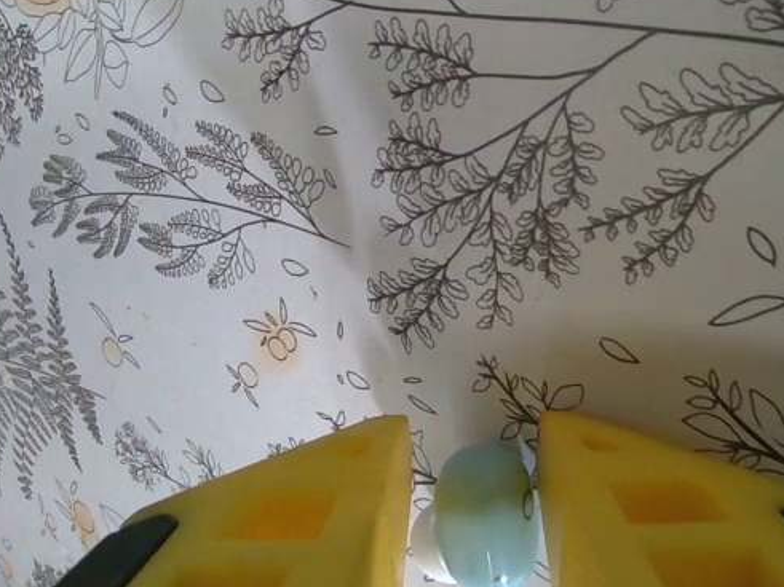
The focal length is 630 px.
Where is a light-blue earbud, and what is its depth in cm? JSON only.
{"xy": [484, 527], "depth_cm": 9.1}
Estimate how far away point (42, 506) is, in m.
0.199
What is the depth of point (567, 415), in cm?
8.7
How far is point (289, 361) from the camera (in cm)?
12.1
